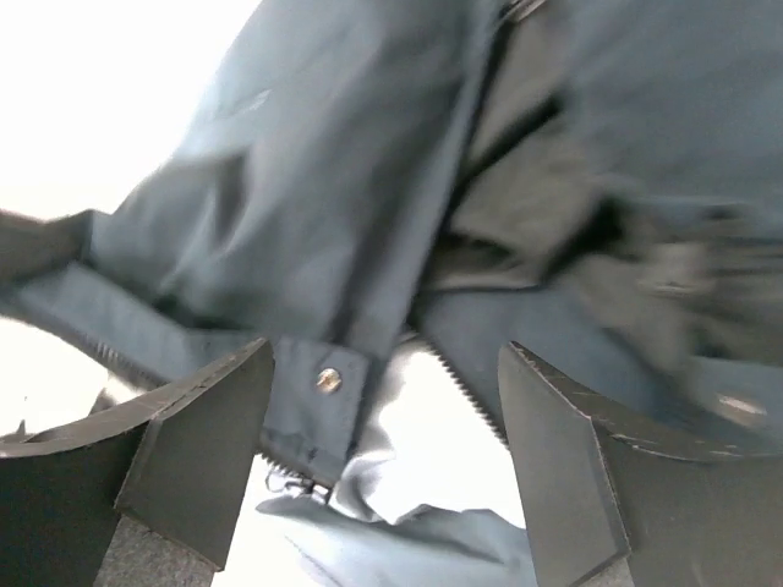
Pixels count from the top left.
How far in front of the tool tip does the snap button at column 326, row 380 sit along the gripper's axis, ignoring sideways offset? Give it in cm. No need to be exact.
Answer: about 3cm
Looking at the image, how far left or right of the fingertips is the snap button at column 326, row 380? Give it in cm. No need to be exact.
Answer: 3cm to the left
